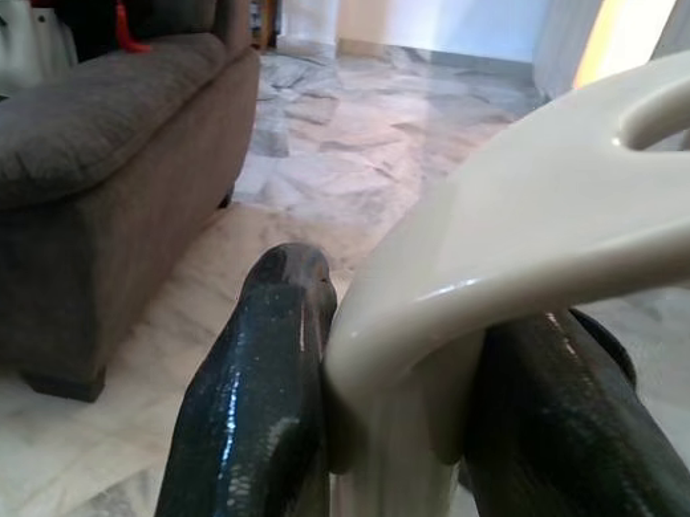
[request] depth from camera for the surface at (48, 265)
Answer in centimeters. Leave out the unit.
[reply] 80.9
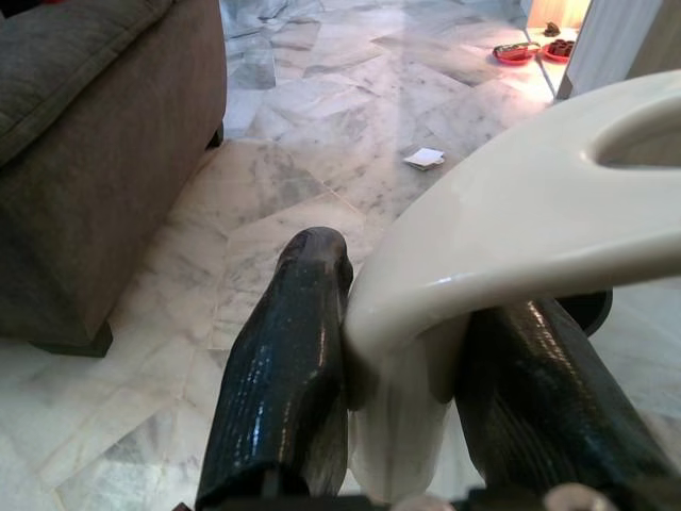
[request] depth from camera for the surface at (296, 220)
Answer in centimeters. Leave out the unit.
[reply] 113.0
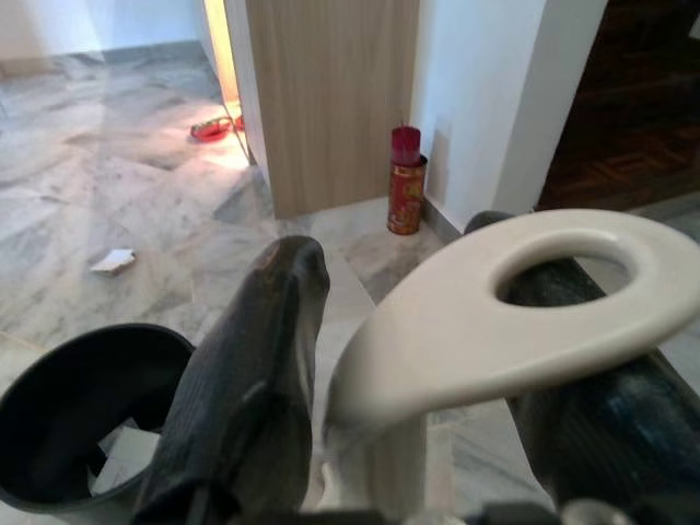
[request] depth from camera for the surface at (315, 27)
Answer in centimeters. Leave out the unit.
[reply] 108.5
